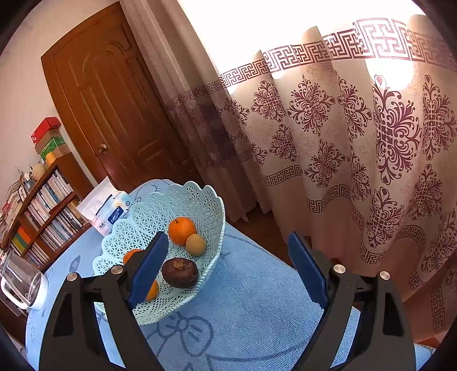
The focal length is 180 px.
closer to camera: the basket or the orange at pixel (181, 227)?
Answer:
The basket and the orange at pixel (181, 227) differ in depth, and the closer of them is the orange.
